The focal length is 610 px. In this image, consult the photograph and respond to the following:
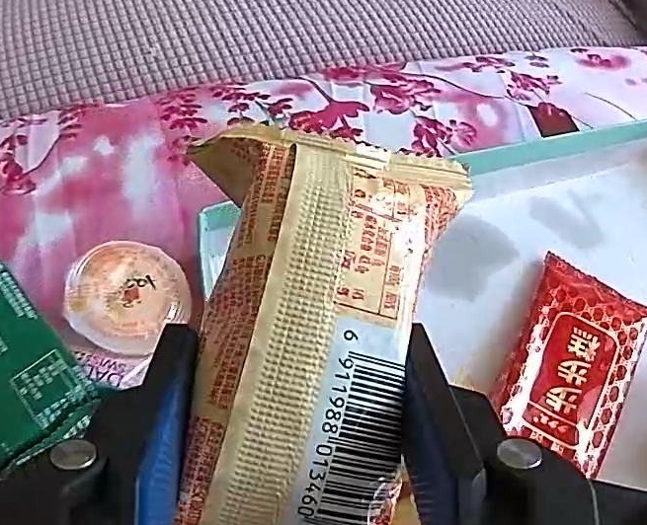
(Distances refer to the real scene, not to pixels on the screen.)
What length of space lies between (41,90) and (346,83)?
0.192 metres

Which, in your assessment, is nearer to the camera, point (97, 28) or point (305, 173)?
point (305, 173)

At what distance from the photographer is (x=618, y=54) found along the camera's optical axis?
393 millimetres

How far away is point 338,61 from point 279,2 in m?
0.068

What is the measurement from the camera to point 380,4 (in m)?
0.400

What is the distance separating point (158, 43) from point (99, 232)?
6.38 inches

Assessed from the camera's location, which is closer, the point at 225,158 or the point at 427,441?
the point at 427,441

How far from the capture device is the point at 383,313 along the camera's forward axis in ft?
0.355

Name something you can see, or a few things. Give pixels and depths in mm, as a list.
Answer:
- orange-and-cream snack packet (311, 347): 103 mm
- dark green packet (0, 362): 172 mm
- jelly cup (123, 303): 217 mm
- red sachet (573, 382): 227 mm
- pink floral cloth (54, 180): 285 mm
- teal-rimmed white tray (607, 150): 308 mm

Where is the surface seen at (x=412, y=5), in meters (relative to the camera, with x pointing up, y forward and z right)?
(0.183, 0.404, 0.066)

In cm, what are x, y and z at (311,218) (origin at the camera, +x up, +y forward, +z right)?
(0.8, 11.0, -0.2)

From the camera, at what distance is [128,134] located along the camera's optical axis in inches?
12.05

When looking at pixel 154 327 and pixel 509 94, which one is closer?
pixel 154 327

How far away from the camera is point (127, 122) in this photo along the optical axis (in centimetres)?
31.3

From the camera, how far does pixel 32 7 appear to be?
0.371m

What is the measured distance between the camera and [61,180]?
286 millimetres

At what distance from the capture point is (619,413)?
22.0cm

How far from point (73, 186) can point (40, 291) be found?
2.46 inches
